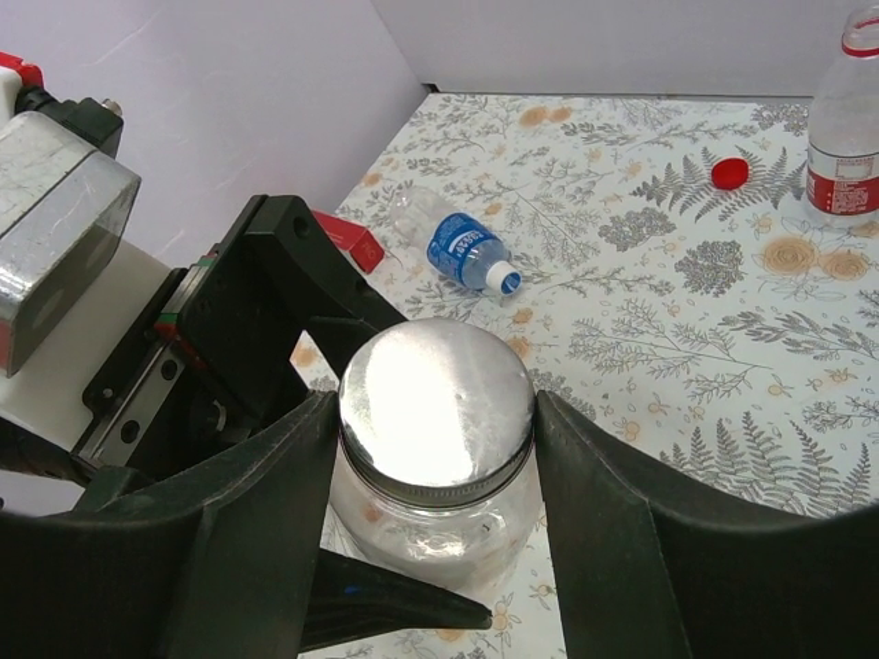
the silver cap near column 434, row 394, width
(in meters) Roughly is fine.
0.05 metres
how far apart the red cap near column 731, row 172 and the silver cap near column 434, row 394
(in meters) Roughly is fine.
0.50 metres
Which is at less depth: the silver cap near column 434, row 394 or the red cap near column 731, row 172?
the silver cap
